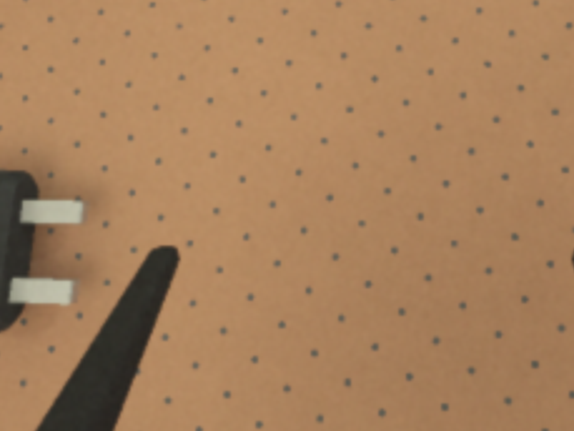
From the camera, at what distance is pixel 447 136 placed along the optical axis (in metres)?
0.157

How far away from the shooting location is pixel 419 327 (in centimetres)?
15.7

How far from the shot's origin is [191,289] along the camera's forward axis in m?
0.172

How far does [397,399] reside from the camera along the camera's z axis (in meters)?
0.157

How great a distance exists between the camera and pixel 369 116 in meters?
0.162

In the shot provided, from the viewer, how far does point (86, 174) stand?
0.182 m

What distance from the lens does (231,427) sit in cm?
16.8
